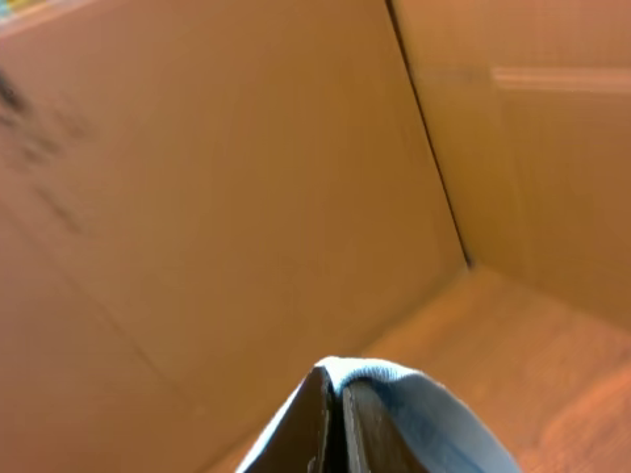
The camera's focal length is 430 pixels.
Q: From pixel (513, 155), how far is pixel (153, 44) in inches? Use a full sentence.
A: The actual distance between pixel (513, 155) and pixel (153, 44) is close to 22.3 inches.
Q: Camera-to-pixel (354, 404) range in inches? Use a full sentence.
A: As far as I can tell, pixel (354, 404) is 2.9 inches from the camera.
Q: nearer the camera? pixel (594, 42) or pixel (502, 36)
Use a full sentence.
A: In the comparison between pixel (594, 42) and pixel (502, 36), the closer to the camera is pixel (594, 42).
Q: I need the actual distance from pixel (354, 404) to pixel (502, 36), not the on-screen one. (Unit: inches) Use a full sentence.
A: The real-world distance between pixel (354, 404) and pixel (502, 36) is approximately 25.2 inches.
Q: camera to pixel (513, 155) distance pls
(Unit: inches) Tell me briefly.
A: The photo places pixel (513, 155) at a depth of 27.0 inches.
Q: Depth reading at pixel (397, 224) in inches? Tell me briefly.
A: The photo places pixel (397, 224) at a depth of 34.6 inches.
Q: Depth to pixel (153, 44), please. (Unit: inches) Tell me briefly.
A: The camera is separated from pixel (153, 44) by 22.7 inches.
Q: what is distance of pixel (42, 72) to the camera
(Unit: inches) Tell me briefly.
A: The range from the camera to pixel (42, 72) is 21.1 inches.
